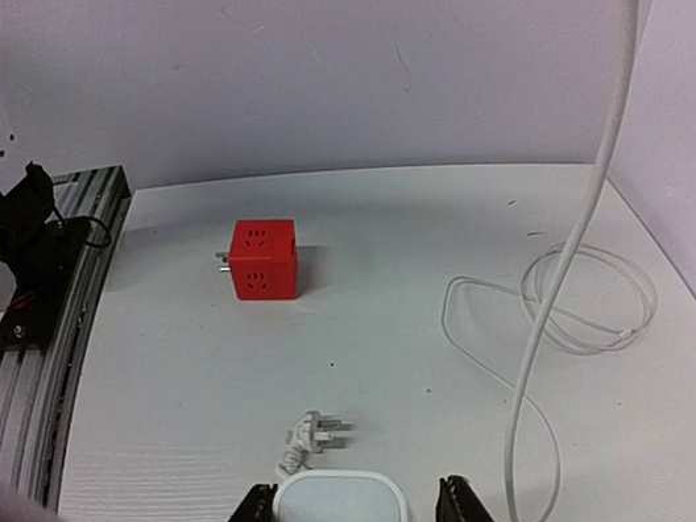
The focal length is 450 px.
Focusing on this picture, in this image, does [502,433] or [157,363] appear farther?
[157,363]

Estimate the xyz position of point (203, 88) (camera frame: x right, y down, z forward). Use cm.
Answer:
(-18.1, -21.5, 52.1)

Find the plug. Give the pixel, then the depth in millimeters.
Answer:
(314,433), 337 millimeters

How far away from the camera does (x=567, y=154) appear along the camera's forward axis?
26.12 inches

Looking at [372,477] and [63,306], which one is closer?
[372,477]

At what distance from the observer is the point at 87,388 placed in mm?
375

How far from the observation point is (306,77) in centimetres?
52.9

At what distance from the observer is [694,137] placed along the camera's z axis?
0.46 meters

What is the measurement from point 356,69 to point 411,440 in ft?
1.41

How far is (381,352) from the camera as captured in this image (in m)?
0.41

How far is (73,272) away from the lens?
45.6 centimetres

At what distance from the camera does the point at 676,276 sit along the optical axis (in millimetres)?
483

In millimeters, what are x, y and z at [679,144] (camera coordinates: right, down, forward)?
(446, -162, 486)

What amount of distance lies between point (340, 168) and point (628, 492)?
20.86 inches

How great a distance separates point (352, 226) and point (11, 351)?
1.368 feet

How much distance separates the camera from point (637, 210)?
59.7 cm

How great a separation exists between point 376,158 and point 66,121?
0.44m

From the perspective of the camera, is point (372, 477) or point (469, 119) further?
point (469, 119)
